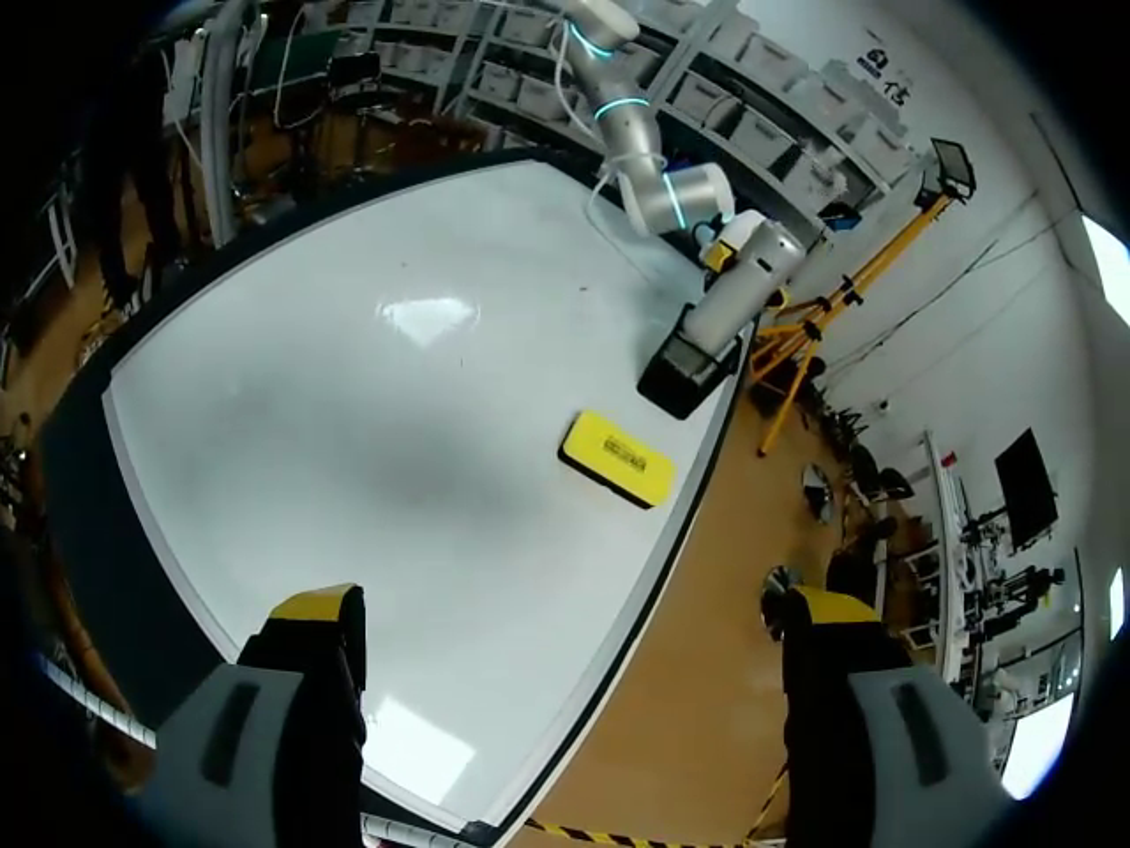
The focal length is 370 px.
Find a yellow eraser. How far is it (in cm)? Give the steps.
Position in the image: (597, 449)
Endpoints: (570, 431), (668, 490)
Size in pixels = sqrt((668 - 570)^2 + (490 - 431)^2) = 114 px
Physical size ≈ 11.0 cm
Depth = focal length * physical size / size in pixels = 370 * 11.0 / 114 = 35.7 cm
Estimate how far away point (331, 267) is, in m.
0.332
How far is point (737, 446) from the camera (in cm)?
169.4
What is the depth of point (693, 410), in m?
0.418
